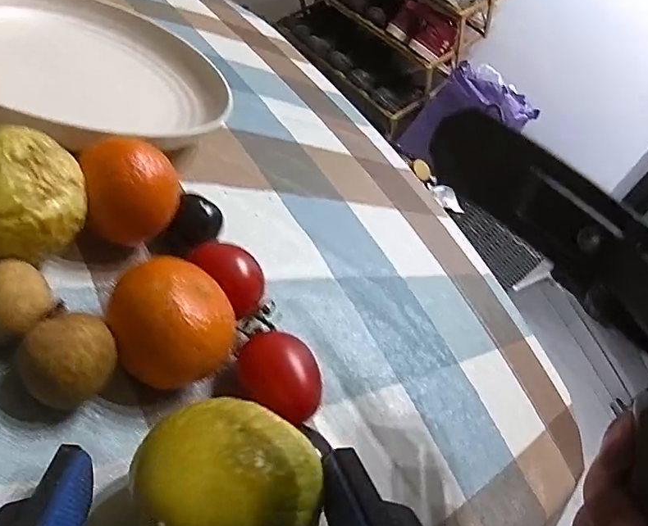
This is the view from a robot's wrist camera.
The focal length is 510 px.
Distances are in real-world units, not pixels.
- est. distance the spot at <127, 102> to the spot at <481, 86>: 136.0 centimeters
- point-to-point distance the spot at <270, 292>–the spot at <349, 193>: 15.3 centimeters
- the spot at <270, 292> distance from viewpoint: 22.5 centimeters
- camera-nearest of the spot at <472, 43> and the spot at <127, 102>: the spot at <127, 102>
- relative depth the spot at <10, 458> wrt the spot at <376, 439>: -9.4 centimeters
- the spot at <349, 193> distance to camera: 35.8 centimeters
